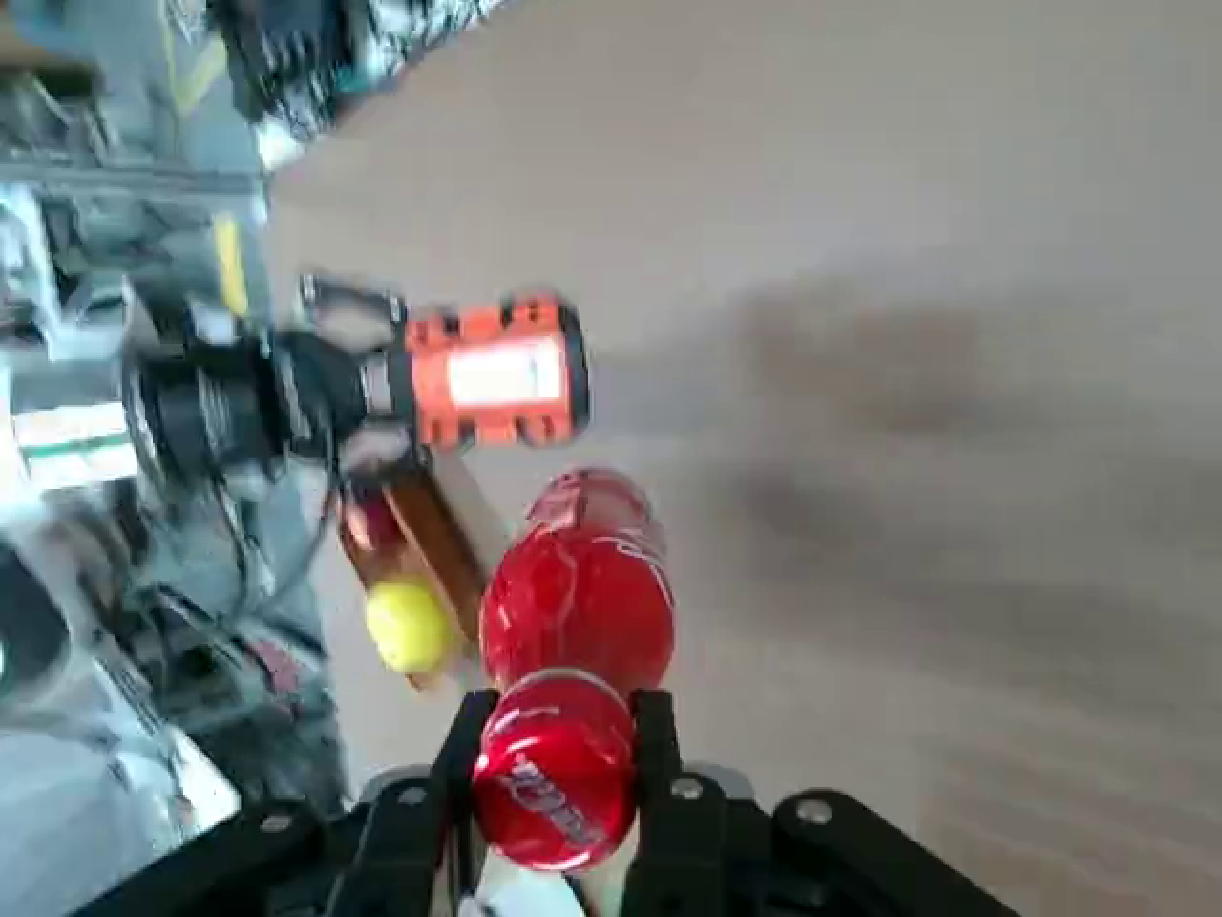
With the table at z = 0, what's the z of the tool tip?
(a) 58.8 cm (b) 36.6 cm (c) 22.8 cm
(b)
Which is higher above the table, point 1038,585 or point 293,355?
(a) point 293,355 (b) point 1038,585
(a)
